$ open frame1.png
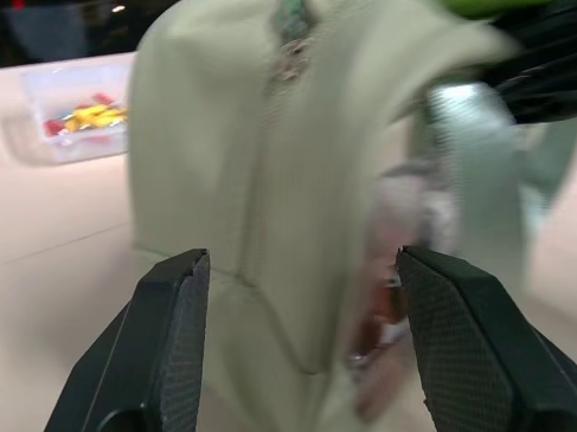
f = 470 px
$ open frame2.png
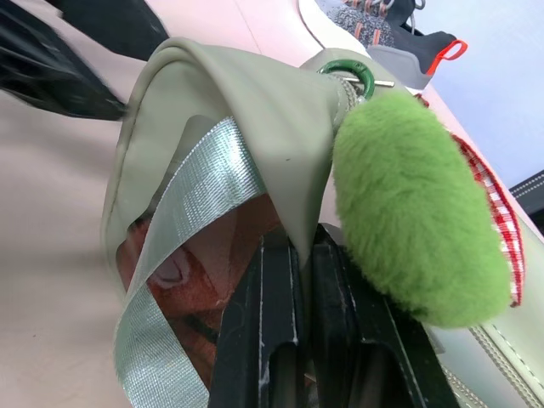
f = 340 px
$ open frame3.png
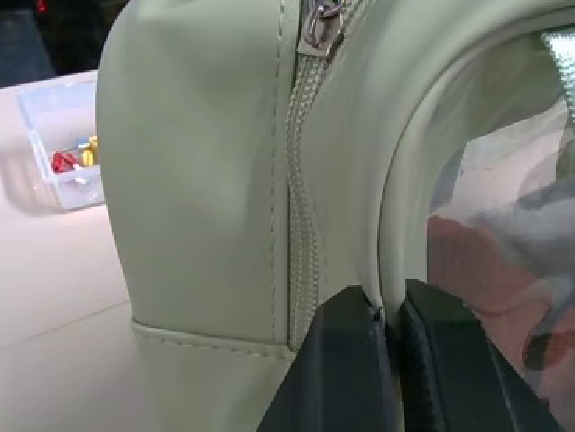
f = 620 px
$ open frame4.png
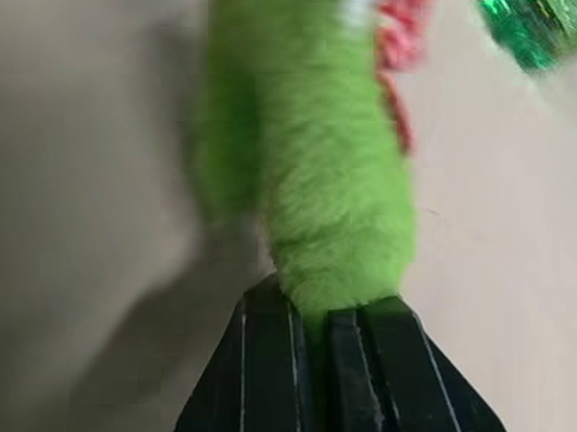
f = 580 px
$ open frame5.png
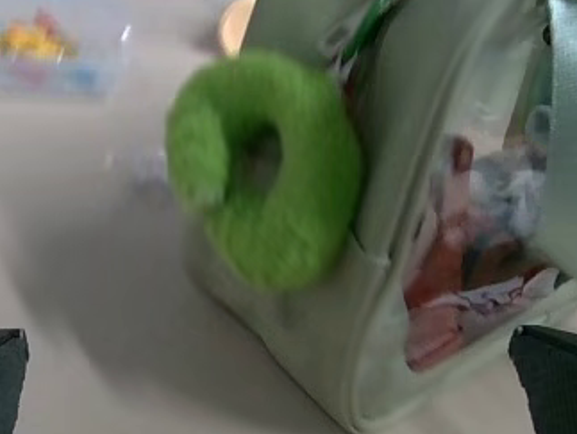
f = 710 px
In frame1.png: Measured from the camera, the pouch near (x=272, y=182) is 0.119 m away.
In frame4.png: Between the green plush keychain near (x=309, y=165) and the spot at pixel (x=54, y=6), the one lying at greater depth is the spot at pixel (x=54, y=6).
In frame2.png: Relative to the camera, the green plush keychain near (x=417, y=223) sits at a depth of 0.056 m.
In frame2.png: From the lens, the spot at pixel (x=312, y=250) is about 0.078 m away.
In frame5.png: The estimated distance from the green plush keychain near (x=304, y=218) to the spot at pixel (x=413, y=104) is 0.040 m.
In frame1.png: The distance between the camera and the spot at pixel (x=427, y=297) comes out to 0.089 m.
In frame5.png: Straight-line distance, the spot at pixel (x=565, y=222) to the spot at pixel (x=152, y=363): 0.133 m.
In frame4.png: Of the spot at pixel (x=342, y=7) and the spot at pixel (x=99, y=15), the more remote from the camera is the spot at pixel (x=99, y=15).
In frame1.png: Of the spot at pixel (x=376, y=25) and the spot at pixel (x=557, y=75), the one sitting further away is the spot at pixel (x=557, y=75).
